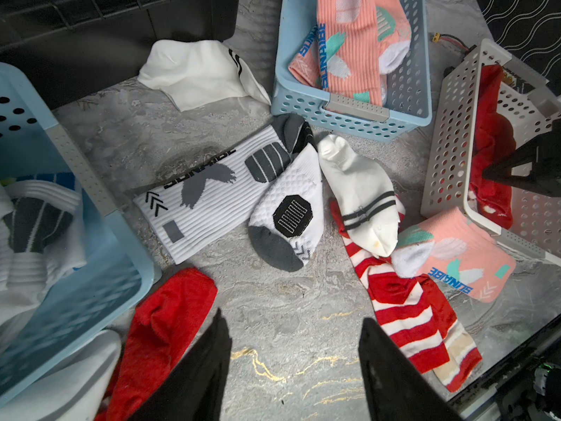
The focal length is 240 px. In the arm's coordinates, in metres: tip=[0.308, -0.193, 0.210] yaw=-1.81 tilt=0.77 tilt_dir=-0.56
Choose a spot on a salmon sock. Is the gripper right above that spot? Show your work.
Salmon sock: at (459, 263)
Where the gripper would land: (246, 288)
Error right in the picture ≈ 0.277 m
Error up in the picture ≈ 0.026 m
Picture right, in the arm's axes = (cos(yaw), sin(yaw)) = (cos(-1.81), sin(-1.81)) = (-0.237, -0.972)
Picture up, in the arm's axes = (-sin(yaw), cos(yaw)) = (0.972, -0.237)
Move = error right × picture right + error up × picture up = 0.277 × (-0.237, -0.972) + 0.026 × (0.972, -0.237) = (-0.040, -0.275) m
New position = tip + move = (0.308, -0.193) + (-0.040, -0.275) = (0.268, -0.468) m
Distance to move = √((-0.040)² + (-0.275)²) = 0.278 m
Lined up (within 0.02 m)? 0.278 ≥ 0.02, so no
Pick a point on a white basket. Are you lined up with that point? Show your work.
White basket: at (449, 146)
Where the gripper would land: (246, 288)
Error right in the picture ≈ 0.291 m
Error up in the picture ≈ 0.188 m
Picture right, in the arm's axes = (cos(yaw), sin(yaw)) = (cos(-1.81), sin(-1.81)) = (-0.237, -0.972)
Picture up, in the arm's axes = (-sin(yaw), cos(yaw)) = (0.972, -0.237)
Move = error right × picture right + error up × picture up = 0.291 × (-0.237, -0.972) + 0.188 × (0.972, -0.237) = (0.114, -0.327) m
New position = tip + move = (0.308, -0.193) + (0.114, -0.327) = (0.422, -0.520) m
Distance to move = √(0.114² + (-0.327)²) = 0.346 m
Lined up (within 0.02 m)? 0.346 ≥ 0.02, so no
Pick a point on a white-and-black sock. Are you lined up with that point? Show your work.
White-and-black sock: at (220, 196)
Where the gripper would land: (246, 288)
Error right in the picture ≈ -0.037 m
Error up in the picture ≈ 0.103 m
Picture right, in the arm's axes = (cos(yaw), sin(yaw)) = (cos(-1.81), sin(-1.81)) = (-0.237, -0.972)
Picture up, in the arm's axes = (-sin(yaw), cos(yaw)) = (0.972, -0.237)
Move = error right × picture right + error up × picture up = -0.037 × (-0.237, -0.972) + 0.103 × (0.972, -0.237) = (0.109, 0.012) m
New position = tip + move = (0.308, -0.193) + (0.109, 0.012) = (0.417, -0.181) m
Distance to move = √(0.109² + 0.012²) = 0.110 m
Lined up (within 0.02 m)? 0.110 ≥ 0.02, so no
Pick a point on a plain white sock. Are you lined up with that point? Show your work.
Plain white sock: at (196, 72)
Where the gripper would land: (246, 288)
Error right in the picture ≈ -0.077 m
Error up in the picture ≈ 0.253 m
Picture right, in the arm's axes = (cos(yaw), sin(yaw)) = (cos(-1.81), sin(-1.81)) = (-0.237, -0.972)
Picture up, in the arm's axes = (-sin(yaw), cos(yaw)) = (0.972, -0.237)
Move = error right × picture right + error up × picture up = -0.077 × (-0.237, -0.972) + 0.253 × (0.972, -0.237) = (0.264, 0.015) m
New position = tip + move = (0.308, -0.193) + (0.264, 0.015) = (0.572, -0.178) m
Distance to move = √(0.264² + 0.015²) = 0.264 m
Lined up (within 0.02 m)? 0.264 ≥ 0.02, so no
